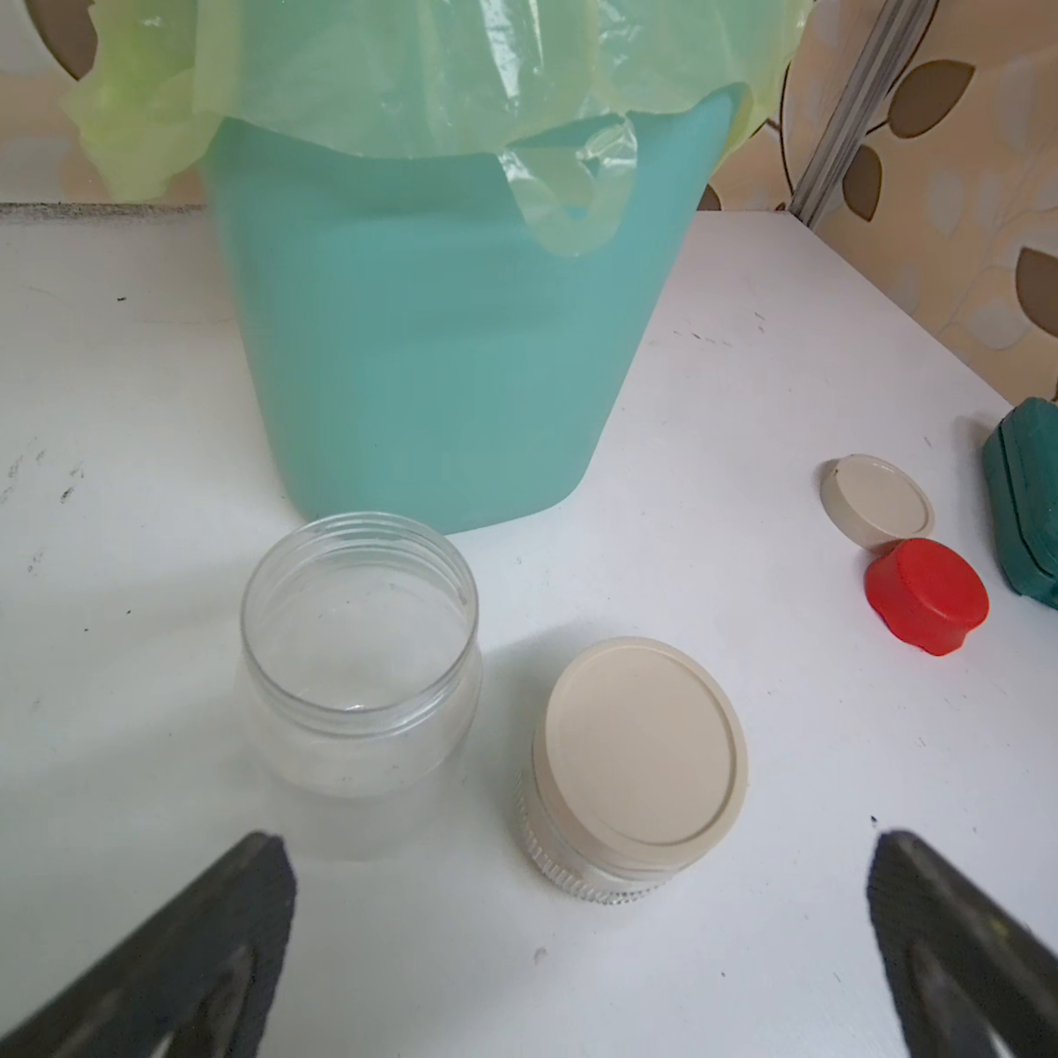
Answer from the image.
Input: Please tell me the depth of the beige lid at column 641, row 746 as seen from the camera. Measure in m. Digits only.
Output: 0.217
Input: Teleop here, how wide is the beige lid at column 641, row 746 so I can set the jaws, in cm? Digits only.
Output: 8.0
